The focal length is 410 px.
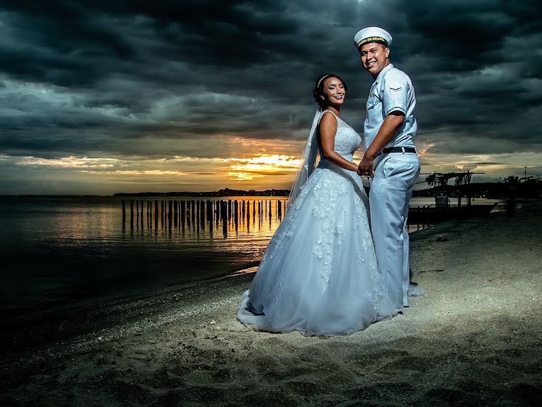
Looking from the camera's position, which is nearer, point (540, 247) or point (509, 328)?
point (509, 328)

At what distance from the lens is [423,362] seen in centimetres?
290

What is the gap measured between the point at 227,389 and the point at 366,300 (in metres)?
1.56

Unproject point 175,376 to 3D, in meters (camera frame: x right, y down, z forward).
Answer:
(-0.68, 1.23, 2.92)

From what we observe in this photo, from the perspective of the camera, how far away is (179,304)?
20.9ft

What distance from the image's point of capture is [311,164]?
4.51m

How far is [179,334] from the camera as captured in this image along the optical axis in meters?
3.96

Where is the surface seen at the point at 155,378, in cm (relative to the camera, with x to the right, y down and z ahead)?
(-82, 123, 292)

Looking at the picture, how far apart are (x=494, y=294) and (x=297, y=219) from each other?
230 centimetres

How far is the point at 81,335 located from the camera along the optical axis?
5.23 m

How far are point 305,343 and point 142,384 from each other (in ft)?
4.27

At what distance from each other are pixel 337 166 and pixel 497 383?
230cm

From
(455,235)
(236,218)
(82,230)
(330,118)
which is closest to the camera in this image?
(330,118)

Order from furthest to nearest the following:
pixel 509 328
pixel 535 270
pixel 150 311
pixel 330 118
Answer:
pixel 150 311 → pixel 535 270 → pixel 330 118 → pixel 509 328

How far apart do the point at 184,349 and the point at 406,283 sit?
2.27 meters

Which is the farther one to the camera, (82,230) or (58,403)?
(82,230)

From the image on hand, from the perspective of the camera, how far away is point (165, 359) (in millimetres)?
3289

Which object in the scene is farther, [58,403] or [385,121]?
[385,121]

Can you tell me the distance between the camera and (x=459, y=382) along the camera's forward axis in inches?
102

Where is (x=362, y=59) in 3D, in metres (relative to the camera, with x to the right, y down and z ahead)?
(0.90, -1.41, 4.07)

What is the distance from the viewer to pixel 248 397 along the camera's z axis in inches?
101

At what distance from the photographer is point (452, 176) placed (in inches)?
1510

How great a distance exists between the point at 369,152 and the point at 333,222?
728mm
